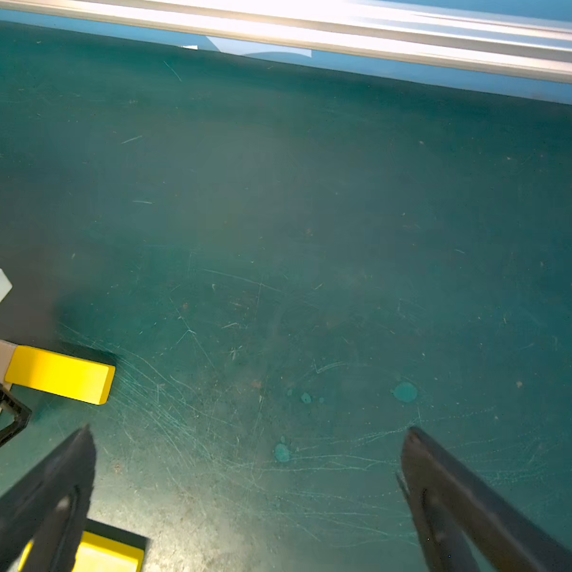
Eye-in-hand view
The physical length of the yellow block at column 66, row 376 comes to roughly 9.5 centimeters.
